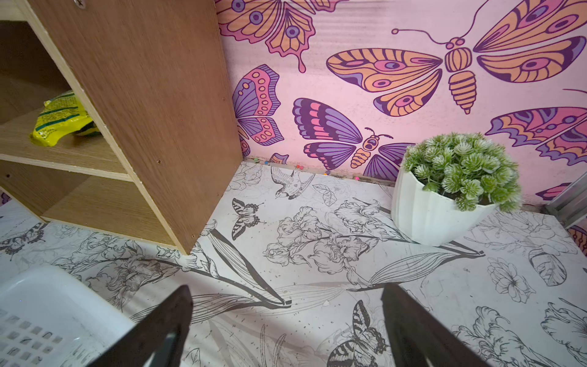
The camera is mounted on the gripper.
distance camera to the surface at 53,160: 10.5 in
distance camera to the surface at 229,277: 13.0 in
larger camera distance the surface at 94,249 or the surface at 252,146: the surface at 252,146
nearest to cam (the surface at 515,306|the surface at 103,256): the surface at 515,306
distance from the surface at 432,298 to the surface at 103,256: 21.2 in
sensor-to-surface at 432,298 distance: 12.1 in
